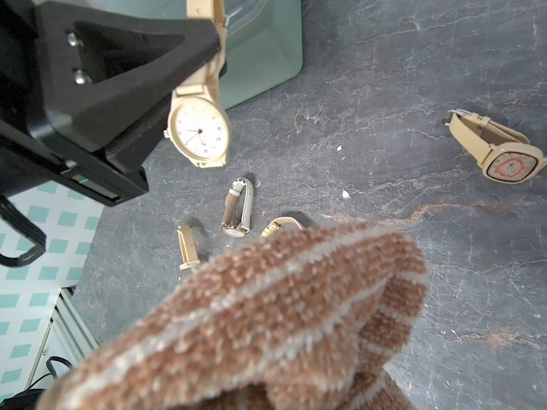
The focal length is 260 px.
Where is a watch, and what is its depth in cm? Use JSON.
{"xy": [510, 161], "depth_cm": 20.9}
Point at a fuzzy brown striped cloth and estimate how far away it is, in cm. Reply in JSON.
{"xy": [274, 376], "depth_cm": 6.0}
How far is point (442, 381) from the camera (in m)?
0.23
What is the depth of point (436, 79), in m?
0.27
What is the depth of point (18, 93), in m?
0.11
